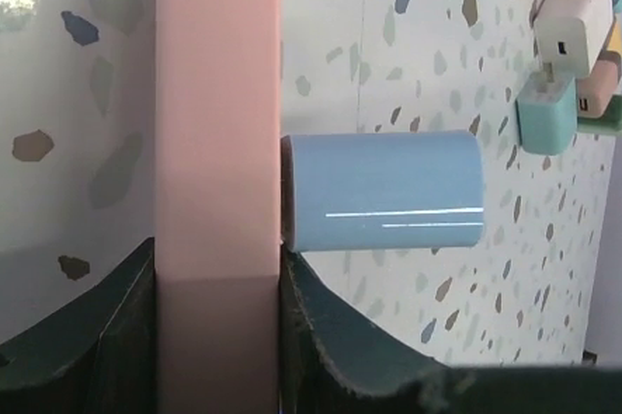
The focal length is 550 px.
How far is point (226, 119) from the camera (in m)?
0.114
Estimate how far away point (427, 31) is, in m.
0.263
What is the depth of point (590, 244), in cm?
59.2
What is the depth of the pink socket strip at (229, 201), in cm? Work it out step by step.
Physical span: about 2.5 cm
Endpoints: (155, 201), (278, 201)
Span in the image = 278 - 155 = 123 px
Distance from the camera = focal length * physical span / span in the image = 550 * 2.5 / 123 = 11.2 cm
